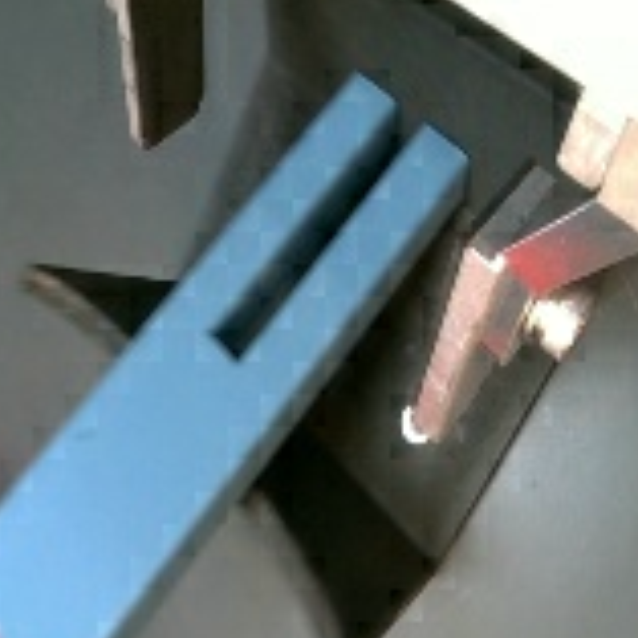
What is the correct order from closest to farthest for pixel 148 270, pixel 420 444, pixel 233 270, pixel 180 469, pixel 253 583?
pixel 180 469 < pixel 233 270 < pixel 420 444 < pixel 253 583 < pixel 148 270

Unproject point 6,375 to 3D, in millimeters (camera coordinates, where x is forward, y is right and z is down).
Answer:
(288, -149, 20)

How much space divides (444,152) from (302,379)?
6.4 cm

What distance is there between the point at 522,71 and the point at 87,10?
192mm

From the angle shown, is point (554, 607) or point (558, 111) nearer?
point (558, 111)

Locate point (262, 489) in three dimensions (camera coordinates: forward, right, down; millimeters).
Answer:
(165, -15, 34)

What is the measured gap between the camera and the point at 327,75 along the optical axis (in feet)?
0.680

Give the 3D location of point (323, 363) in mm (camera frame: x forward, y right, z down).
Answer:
(163, 1, 9)

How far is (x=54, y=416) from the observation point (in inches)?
10.76

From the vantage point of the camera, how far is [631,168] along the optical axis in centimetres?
9.5

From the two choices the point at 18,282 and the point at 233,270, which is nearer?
the point at 233,270

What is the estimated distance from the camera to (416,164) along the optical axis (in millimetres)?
180

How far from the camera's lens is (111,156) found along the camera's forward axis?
0.261 meters

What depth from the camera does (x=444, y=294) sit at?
0.195 meters

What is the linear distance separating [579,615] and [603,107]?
0.125 m

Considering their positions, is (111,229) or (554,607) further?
(111,229)

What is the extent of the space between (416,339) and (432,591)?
6.0 centimetres

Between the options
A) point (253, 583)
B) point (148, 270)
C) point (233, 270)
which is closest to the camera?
point (233, 270)

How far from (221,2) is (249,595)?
166mm

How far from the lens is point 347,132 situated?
0.185 meters

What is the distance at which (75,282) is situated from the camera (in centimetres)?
18.4

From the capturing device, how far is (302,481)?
0.595 ft
